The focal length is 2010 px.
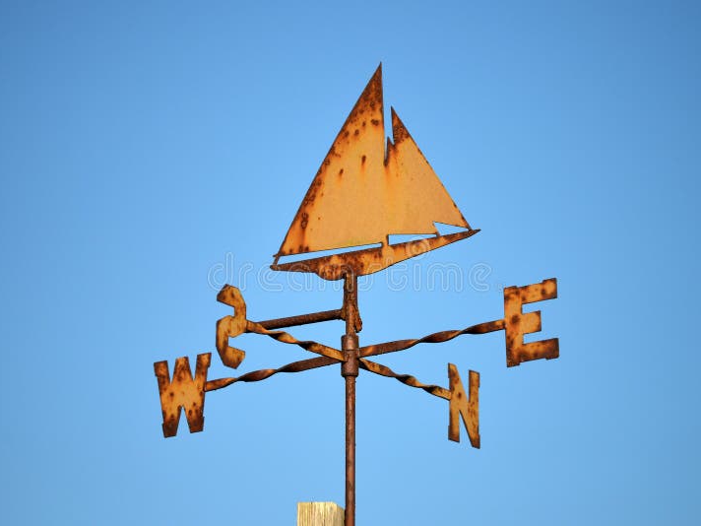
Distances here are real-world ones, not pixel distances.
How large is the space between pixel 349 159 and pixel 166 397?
4.77 ft

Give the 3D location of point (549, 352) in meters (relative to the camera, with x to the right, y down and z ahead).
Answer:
(0.84, 0.38, 8.51)

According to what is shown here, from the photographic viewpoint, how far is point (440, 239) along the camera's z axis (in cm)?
921

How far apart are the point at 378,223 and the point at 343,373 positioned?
1003mm

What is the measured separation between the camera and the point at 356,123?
382 inches

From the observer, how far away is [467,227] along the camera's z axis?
9.47 meters

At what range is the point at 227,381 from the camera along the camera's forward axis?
9049mm

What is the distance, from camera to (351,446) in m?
8.44

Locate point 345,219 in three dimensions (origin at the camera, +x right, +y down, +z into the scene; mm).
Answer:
(-26, -206, 9461)

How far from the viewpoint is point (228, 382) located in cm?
904

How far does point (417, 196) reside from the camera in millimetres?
9507

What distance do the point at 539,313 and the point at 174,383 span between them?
5.71 ft

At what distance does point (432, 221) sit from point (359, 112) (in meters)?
0.70

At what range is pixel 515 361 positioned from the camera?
8.58 meters

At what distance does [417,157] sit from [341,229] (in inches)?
21.5

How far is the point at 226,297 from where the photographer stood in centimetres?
838

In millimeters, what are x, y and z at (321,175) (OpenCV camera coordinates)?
(-139, -418, 9633)

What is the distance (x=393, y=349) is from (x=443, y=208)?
106 centimetres
